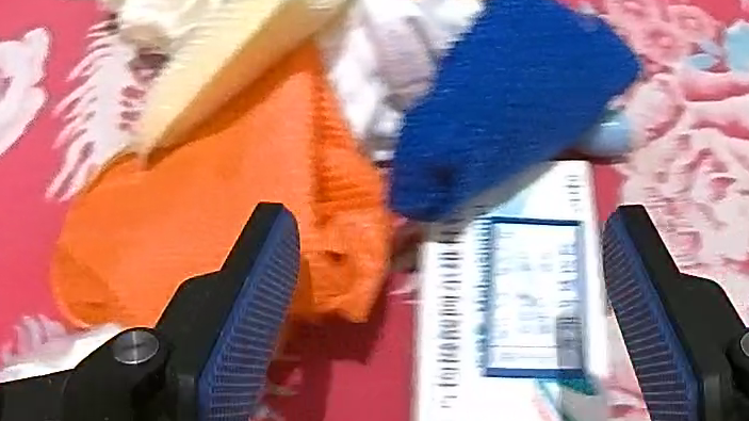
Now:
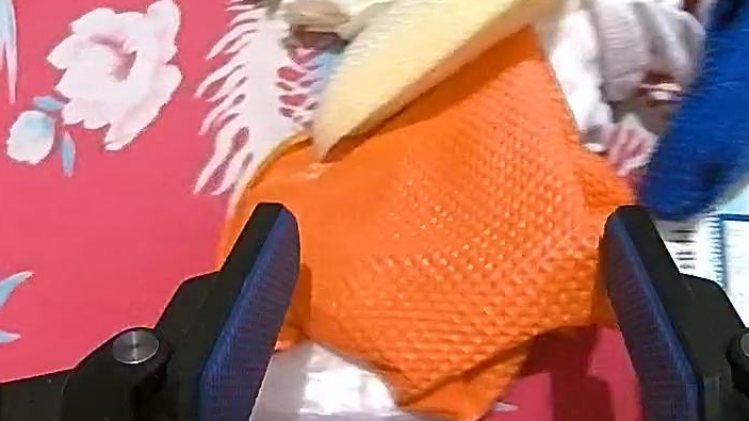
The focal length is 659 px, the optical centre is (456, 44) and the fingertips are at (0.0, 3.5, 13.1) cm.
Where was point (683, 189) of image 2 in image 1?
[418, 191]
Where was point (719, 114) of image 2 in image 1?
[445, 119]
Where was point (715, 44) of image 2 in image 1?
[450, 52]
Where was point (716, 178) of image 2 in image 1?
[452, 181]
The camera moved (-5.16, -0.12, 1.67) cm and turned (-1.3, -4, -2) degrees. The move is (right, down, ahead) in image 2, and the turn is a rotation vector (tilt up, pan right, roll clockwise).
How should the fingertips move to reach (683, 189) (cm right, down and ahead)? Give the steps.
Same point in image 1: (418, 191)
Lens distortion: large, but it has little effect on this depth
With the camera's turn undone = (418, 191) rotated by (1.3, 4, 2) degrees = (459, 175)
Shift in x = 459 - 683 = -224 px
Pixels from centre = 459 - 456 = 3 px
Depth = (focal length * move right - pixels from centre * move ahead) / shift = (659 * (-5.16) - 3 * 1.67) / (-224) = (-3400.44 - 5.01) / (-224) = -3405.45 / (-224) = 15.2 cm
Right of the camera: about 5.6 cm
Down from the camera: about 3.5 cm
Offset = (right, down, depth) - fingertips = (5.6, 3.5, 15.2) - (0.0, 3.5, 13.1) = (5.6, 0.0, 2.1) cm
Between the fingers? no
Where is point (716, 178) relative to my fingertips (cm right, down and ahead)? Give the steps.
Same point in image 1: (452, 181)
Lens distortion: too large to triangulate
Estimated depth: about 14.2 cm
Right of the camera: about 6.0 cm
Down from the camera: about 3.1 cm
Offset = (right, down, depth) - fingertips = (6.0, 3.1, 14.2) - (0.0, 3.5, 13.1) = (6.0, -0.4, 1.1) cm
Between the fingers? no
